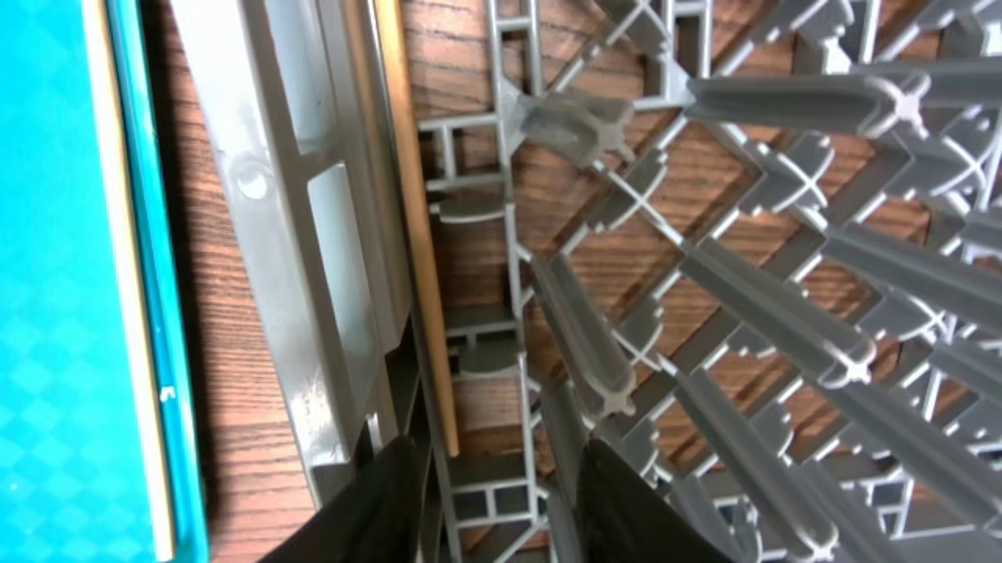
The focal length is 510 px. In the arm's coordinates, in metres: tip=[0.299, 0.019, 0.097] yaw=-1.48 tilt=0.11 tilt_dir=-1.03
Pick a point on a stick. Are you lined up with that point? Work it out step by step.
Stick: pixel (110, 138)
Spot straight below the gripper: (470, 276)
Error right in the image ≈ -0.113 m
Error up in the image ≈ 0.049 m
Image right, in the arm's axes = (cos(yaw), sin(yaw)) = (cos(-1.48), sin(-1.48)) = (0.091, -0.996)
Image up, in the arm's axes = (-sin(yaw), cos(yaw)) = (0.996, 0.091)
Move = error right · image right + error up · image up = -0.113 · (0.091, -0.996) + 0.049 · (0.996, 0.091) = (0.039, 0.117) m
Target = tip + move = (0.299, 0.019) + (0.039, 0.117) = (0.338, 0.136) m
Length of the move = √(0.039² + 0.117²) = 0.123 m
Lined up (within 0.02 m)? 0.123 ≥ 0.02, so no
